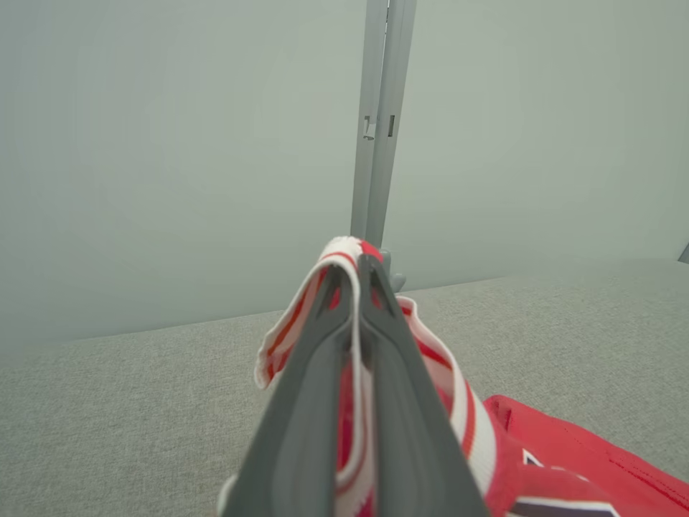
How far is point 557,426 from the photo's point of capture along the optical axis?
0.239 meters

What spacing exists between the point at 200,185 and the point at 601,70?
1.961 feet

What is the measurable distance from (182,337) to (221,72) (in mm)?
275

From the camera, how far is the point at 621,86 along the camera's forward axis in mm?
530

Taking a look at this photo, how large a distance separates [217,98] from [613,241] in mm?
823

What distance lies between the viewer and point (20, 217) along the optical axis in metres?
0.371

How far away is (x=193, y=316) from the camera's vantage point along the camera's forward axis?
505 millimetres

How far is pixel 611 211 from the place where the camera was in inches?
26.93

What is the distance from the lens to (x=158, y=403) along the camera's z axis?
9.77 inches

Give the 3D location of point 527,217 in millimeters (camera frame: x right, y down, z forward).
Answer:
(321, -71, 607)

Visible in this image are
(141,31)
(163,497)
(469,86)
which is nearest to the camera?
(163,497)

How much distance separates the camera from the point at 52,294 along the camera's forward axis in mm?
424

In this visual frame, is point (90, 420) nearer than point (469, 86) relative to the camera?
Yes

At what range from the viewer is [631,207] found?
700 millimetres

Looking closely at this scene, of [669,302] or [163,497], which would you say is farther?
[669,302]

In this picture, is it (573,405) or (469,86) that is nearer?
(573,405)

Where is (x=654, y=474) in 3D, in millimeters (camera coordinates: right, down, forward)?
(204, 142, 221)

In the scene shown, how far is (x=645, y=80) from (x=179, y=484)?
0.798 metres

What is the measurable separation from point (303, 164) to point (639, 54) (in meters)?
0.547

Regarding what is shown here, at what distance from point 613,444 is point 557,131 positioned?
0.462 metres

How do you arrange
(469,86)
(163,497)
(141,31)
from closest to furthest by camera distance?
(163,497) → (141,31) → (469,86)

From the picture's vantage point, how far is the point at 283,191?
45.0 centimetres

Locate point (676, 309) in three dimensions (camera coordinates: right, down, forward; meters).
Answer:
(0.369, 0.057, 0.375)
